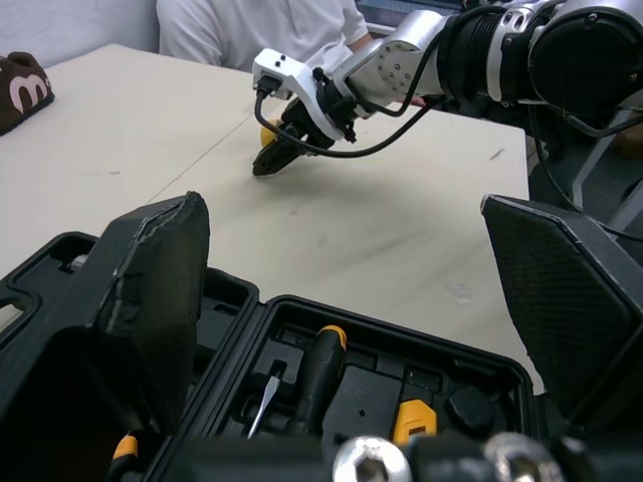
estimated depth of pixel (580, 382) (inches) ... 2.6
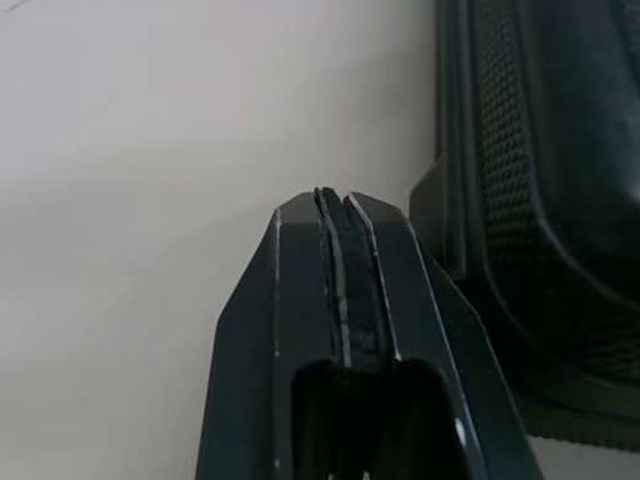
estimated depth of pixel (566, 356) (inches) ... 2.6
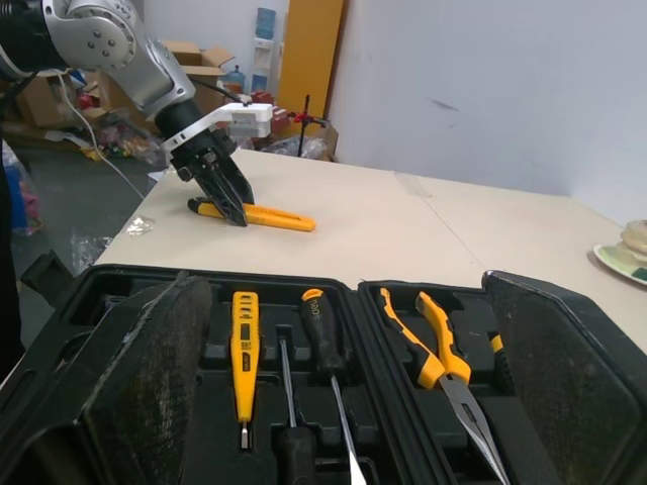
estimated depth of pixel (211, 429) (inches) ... 7.6
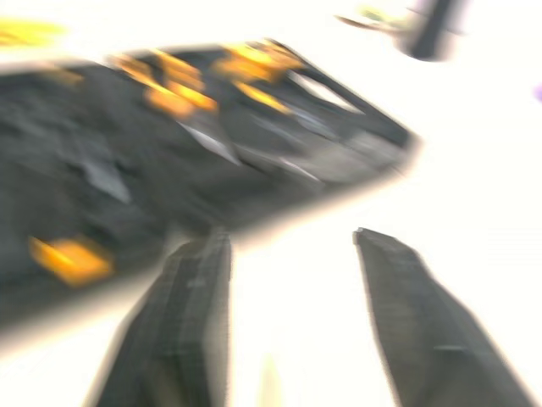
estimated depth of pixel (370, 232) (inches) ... 3.6
